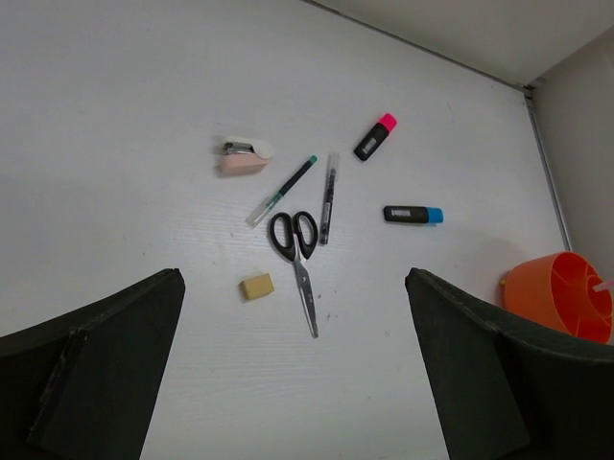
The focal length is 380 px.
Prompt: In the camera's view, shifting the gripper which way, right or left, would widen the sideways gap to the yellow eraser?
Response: right

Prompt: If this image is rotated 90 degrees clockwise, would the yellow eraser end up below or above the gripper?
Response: above

